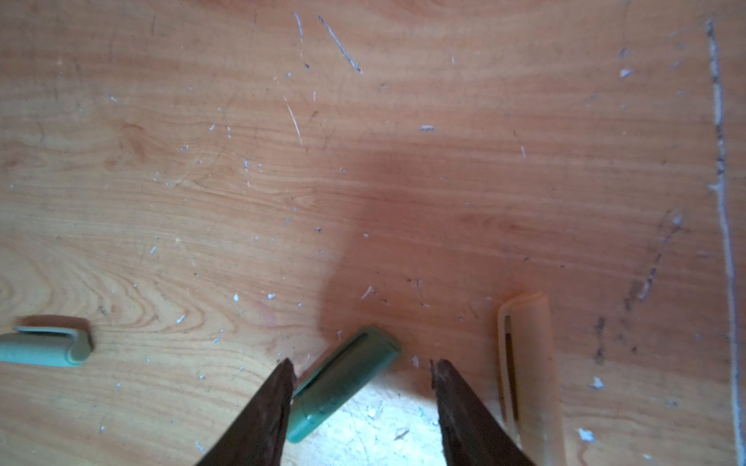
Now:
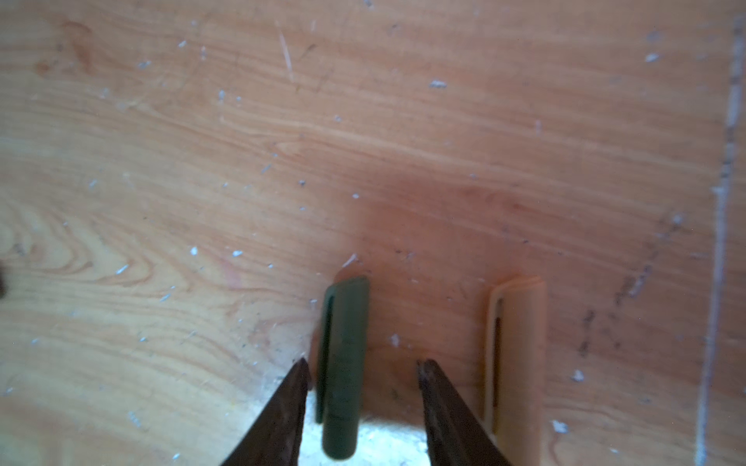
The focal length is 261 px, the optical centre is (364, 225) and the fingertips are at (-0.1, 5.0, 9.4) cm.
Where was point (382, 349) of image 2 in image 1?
[404, 370]
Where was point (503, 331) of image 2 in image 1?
[514, 346]
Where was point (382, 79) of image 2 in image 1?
[377, 131]
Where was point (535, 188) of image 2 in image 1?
[529, 208]
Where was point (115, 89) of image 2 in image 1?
[164, 172]
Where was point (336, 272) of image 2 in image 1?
[356, 304]
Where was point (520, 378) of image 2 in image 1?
[535, 390]
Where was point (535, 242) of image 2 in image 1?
[536, 258]
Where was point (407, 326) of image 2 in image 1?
[425, 347]
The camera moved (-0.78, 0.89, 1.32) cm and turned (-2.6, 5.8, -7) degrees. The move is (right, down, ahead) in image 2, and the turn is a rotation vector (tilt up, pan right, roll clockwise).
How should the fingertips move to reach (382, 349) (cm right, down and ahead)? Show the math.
Same point in image 1: (404, 370)
Lens distortion: small, but non-square pixels can throw off triangulation
Depth ~ 10.0 cm
Right of the camera ~ 0.7 cm
Down from the camera ~ 4.4 cm
From the fingertips = (right, down, depth) - fingertips = (0.7, 4.4, 10.0) - (-0.1, 5.0, 9.4) = (0.8, -0.6, 0.6) cm
Would the fingertips close on that exact spot? maybe
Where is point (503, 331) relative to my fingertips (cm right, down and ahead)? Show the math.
Same point in image 1: (514, 346)
Lens distortion: small
With the camera's turn undone = (514, 346) rotated by (2.6, -5.8, 7) degrees = (464, 341)
Disparity in x = 464 - 503 = -39 px
Pixels from centre = 464 - 364 = 100 px
Depth = (focal length * move right - pixels from centre * move ahead) / disparity = (261 * (-0.78) - 100 * 1.32) / (-39) = (-203.58 - 132) / (-39) = -335.58 / (-39) = 8.6 cm
Right of the camera ~ 4.6 cm
Down from the camera ~ 3.3 cm
From the fingertips = (right, down, depth) - fingertips = (4.6, 3.3, 8.6) - (-0.1, 5.0, 9.4) = (4.7, -1.7, -0.8) cm
Would the fingertips close on that exact spot? no
